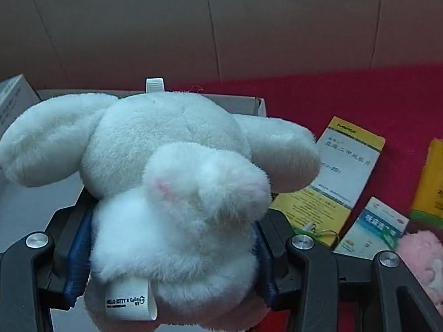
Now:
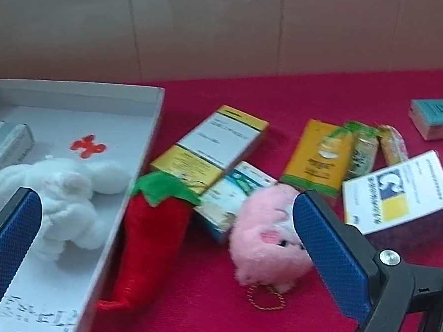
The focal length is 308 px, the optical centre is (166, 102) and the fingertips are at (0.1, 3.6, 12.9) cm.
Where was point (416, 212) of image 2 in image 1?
out of view
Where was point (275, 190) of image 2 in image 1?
[421, 242]
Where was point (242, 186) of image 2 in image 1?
[381, 234]
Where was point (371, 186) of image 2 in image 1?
out of view
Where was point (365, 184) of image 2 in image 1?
out of view
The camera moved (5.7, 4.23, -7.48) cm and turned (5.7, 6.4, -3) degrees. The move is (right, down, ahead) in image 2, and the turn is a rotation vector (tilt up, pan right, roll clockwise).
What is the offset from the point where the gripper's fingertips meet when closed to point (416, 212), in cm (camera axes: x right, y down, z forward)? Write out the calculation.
In image 1: out of view, so can't triangulate
Depth by eye ~ 13.8 cm
Right of the camera ~ 16.0 cm
Down from the camera ~ 7.0 cm
From the fingertips = (right, down, depth) - fingertips = (16.0, 7.0, 13.8) - (0.1, 3.6, 12.9) = (15.9, 3.4, 0.9) cm
Between the fingers? no
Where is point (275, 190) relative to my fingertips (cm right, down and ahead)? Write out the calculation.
In image 1: (421, 242)
Lens distortion: too large to triangulate
Depth by eye ~ 20.3 cm
Right of the camera ~ 7.8 cm
Down from the camera ~ 6.3 cm
From the fingertips = (right, down, depth) - fingertips = (7.8, 6.3, 20.3) - (0.1, 3.6, 12.9) = (7.7, 2.7, 7.4) cm
Between the fingers? no
